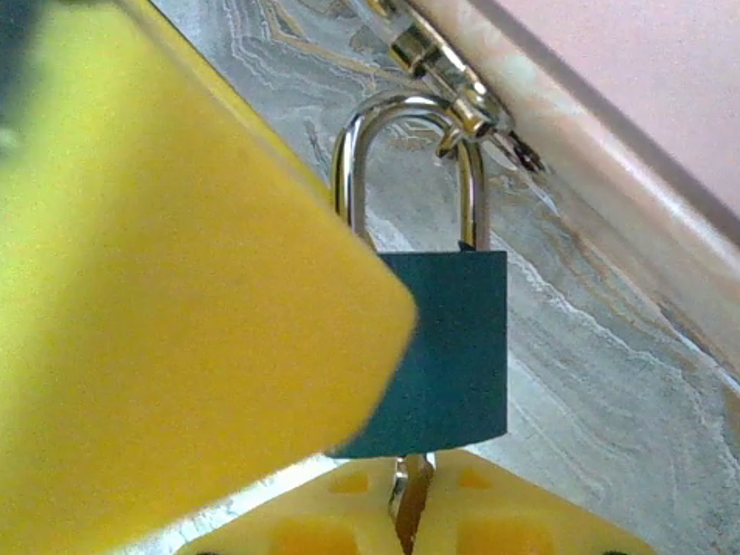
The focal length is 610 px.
What's the depth to pixel (x=670, y=417) (metres)? Reply in plain English.
That's 0.113 m.
Let me know the depth of pixel (x=452, y=237). [metres] Reply in plain English.
It's about 0.134 m away.
Pixel (x=135, y=377) or pixel (x=352, y=490): which one is farther away from the camera? Reply in plain English.
Pixel (x=352, y=490), by depth.
Less than 0.19 m from the camera: is that where pixel (x=636, y=406) is? (Y/N)
Y.
Depth reading at pixel (x=292, y=106) (metres)? Reply in plain English.
Around 0.155 m.
